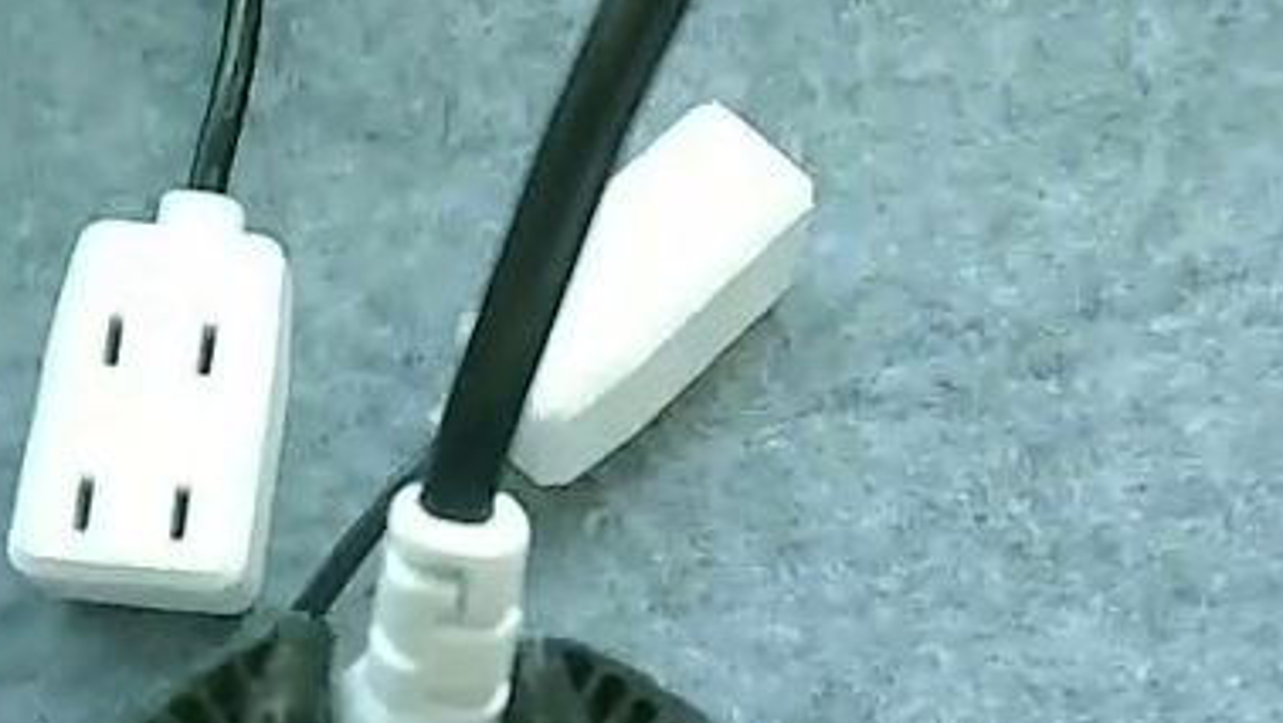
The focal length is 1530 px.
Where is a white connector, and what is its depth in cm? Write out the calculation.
Position in the image: (144, 493)
Opposite edges: (129, 607), (183, 193)
Apparent size = sqrt((183 - 129)^2 + (607 - 193)^2) = 418 px
Physical size ≈ 5.7 cm
Depth = focal length * physical size / apparent size = 1530 * 5.7 / 418 = 20.9 cm
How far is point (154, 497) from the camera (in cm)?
19.3
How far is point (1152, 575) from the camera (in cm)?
20.8
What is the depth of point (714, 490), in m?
0.21
